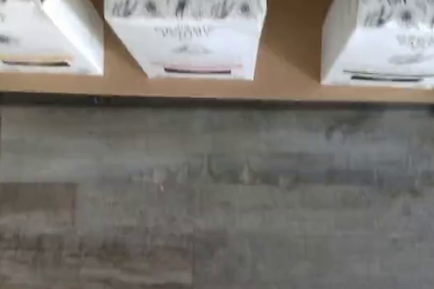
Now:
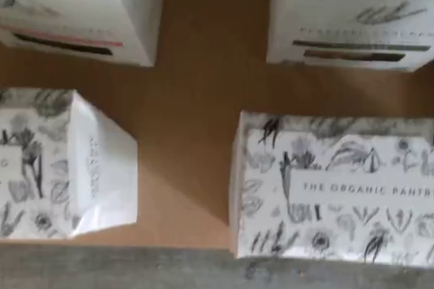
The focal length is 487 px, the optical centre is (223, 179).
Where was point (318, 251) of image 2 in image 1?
[405, 23]
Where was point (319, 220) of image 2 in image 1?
[405, 3]
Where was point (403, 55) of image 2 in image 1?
out of view
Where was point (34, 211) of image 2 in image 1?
[240, 2]
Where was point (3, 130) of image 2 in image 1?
out of view
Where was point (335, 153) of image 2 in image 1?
out of view
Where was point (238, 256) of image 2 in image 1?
[356, 28]
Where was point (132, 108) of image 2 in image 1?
out of view
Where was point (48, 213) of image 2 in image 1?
[247, 3]
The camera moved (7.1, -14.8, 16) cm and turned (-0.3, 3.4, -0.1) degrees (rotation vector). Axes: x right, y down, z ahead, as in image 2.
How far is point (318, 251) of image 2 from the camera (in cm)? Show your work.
Same point in image 1: (405, 23)
Lens distortion: small
Corrected for the turn = (405, 23) rotated by (0.3, -3.4, 0.1) degrees = (373, 24)
Shift in y = 24 - 251 = -227 px
Pixels from centre = 24 - 179 = -155 px
Depth = (focal length * move down - pixels from centre * move ahead) / shift = (487 * (-14.8) - (-155) * 16) / (-227) = (-7207.6 - (-2480)) / (-227) = -4727.6 / (-227) = 20.8 cm
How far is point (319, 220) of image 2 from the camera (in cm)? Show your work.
Same point in image 1: (405, 3)
Lens distortion: small
Corrected for the turn = (405, 3) rotated by (0.3, -3.4, 0.1) degrees = (373, 4)
Shift in y = 4 - 220 = -216 px
Pixels from centre = 4 - 179 = -175 px
Depth = (focal length * move down - pixels from centre * move ahead) / shift = (487 * (-14.8) - (-175) * 16) / (-216) = (-7207.6 - (-2800)) / (-216) = -4407.6 / (-216) = 20.4 cm
